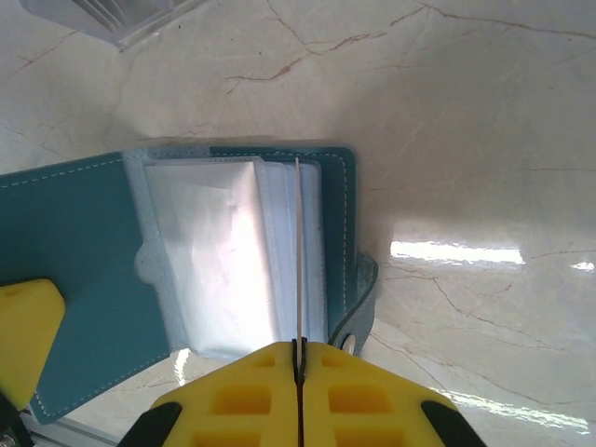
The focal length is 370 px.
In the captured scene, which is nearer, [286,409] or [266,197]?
[286,409]

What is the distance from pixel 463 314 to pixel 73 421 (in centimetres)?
31.9

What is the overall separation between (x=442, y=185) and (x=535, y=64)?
4.0 centimetres

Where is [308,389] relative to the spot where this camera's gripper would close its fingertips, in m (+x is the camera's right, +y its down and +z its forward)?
(0.001, -0.005, -0.026)

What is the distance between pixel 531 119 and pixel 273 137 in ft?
0.27

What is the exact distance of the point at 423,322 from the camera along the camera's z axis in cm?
13.9

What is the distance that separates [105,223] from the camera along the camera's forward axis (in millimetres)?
147

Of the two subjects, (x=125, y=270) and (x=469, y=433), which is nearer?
(x=469, y=433)

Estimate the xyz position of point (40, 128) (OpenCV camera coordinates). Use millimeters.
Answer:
(-125, -47, 179)

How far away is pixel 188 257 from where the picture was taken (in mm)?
156

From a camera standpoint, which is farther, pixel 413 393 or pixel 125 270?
pixel 125 270

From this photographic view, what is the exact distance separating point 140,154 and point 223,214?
4.9 cm

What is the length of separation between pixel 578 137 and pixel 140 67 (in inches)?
5.94

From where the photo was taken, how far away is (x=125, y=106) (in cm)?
15.4

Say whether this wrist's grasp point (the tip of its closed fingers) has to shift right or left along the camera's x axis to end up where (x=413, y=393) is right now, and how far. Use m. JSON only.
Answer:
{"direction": "right", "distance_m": 0.020}

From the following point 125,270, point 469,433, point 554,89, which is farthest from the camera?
point 125,270

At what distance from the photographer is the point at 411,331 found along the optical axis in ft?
0.47

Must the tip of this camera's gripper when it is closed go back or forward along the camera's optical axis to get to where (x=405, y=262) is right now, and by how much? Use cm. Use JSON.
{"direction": "forward", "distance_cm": 4.0}

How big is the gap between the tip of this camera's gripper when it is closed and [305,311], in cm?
5.1

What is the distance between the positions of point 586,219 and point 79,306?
0.580 feet

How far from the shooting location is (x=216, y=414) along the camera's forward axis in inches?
2.56

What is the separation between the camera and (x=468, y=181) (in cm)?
11.4

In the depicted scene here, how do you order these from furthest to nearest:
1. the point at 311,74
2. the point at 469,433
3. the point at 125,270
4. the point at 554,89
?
the point at 125,270
the point at 311,74
the point at 554,89
the point at 469,433

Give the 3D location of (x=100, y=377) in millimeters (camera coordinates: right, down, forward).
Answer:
(-81, 64, 151)

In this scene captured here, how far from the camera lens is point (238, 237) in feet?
0.46

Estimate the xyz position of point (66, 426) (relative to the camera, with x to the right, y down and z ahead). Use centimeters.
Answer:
(-19.1, 16.9, 30.5)

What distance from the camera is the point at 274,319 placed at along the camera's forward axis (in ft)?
0.50
